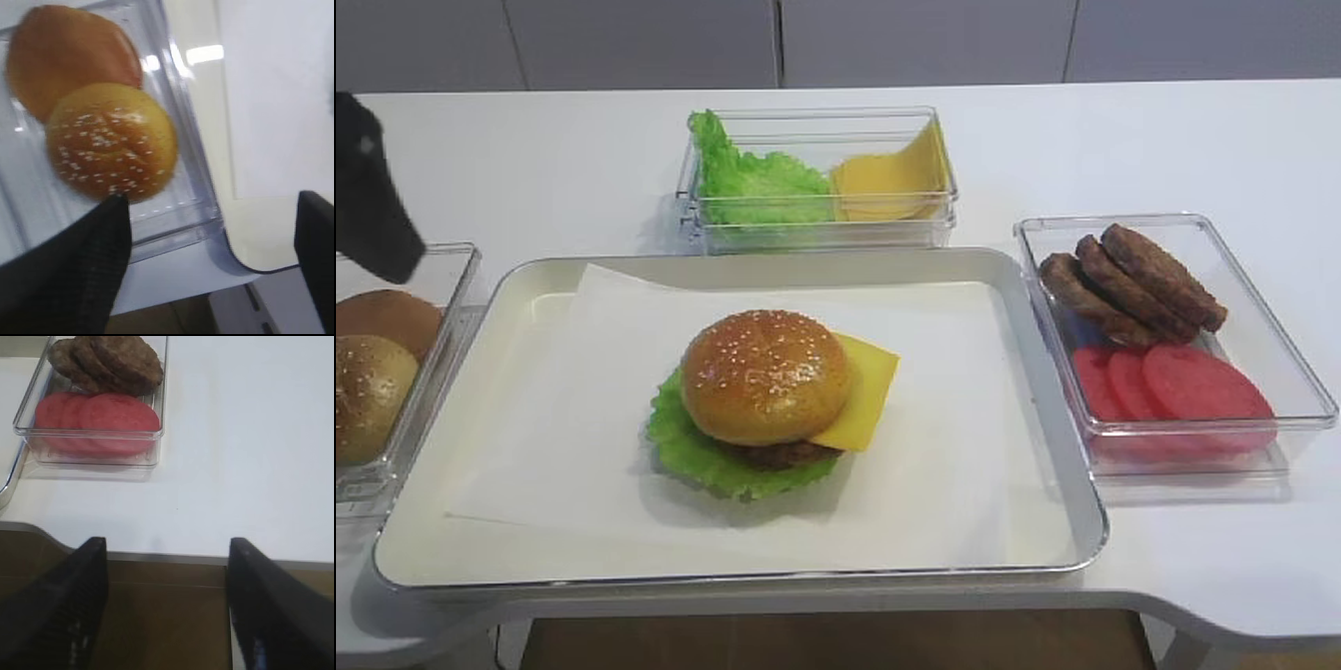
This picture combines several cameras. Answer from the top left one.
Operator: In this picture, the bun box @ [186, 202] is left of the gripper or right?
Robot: The answer is left.
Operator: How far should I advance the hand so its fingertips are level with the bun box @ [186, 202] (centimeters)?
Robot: Something like 14.4 cm.
